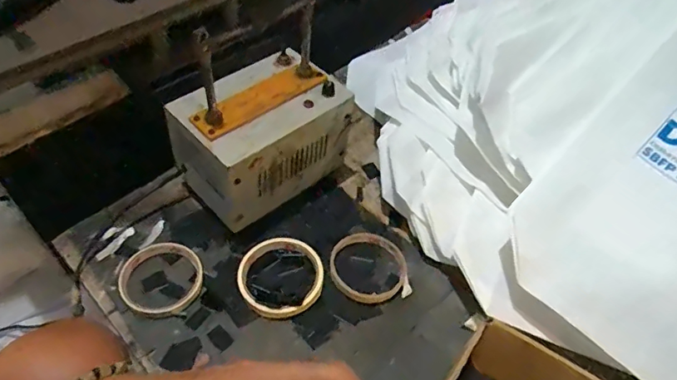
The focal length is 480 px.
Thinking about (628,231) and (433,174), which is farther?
(433,174)

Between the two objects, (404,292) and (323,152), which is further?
(323,152)

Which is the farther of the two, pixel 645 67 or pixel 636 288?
pixel 645 67

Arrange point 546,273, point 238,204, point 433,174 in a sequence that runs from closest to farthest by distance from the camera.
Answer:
point 546,273 < point 238,204 < point 433,174

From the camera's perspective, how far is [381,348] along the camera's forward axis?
0.468 m

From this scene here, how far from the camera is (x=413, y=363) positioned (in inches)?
18.09

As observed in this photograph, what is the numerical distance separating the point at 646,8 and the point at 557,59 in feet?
0.489

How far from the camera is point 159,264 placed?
0.505m

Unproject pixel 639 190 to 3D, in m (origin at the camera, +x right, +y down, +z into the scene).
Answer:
(0.289, 0.001, 0.488)

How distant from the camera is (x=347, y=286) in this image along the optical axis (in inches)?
19.90

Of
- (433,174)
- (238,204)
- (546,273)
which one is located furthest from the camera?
(433,174)

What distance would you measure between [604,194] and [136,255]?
18.87 inches

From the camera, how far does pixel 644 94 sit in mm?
535

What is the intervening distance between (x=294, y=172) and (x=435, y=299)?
20.6 centimetres

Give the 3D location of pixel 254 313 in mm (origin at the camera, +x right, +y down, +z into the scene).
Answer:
(-84, 124, 470)

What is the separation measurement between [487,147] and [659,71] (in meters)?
0.207

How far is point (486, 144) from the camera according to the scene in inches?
20.50

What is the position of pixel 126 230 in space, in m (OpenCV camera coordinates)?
(-0.244, 0.047, 0.530)

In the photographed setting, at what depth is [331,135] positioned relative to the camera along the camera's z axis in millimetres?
553

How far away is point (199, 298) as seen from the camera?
475 mm

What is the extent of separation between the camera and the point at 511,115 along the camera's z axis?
510 mm

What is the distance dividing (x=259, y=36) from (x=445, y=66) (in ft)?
1.025

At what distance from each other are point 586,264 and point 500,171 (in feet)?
0.391
